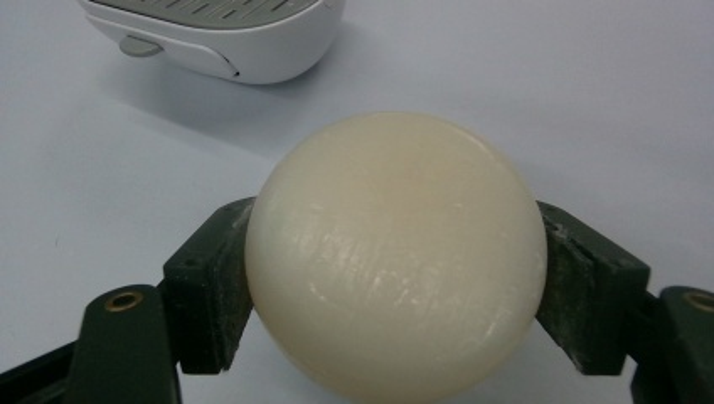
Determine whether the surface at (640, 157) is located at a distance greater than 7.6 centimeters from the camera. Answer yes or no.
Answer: Yes.
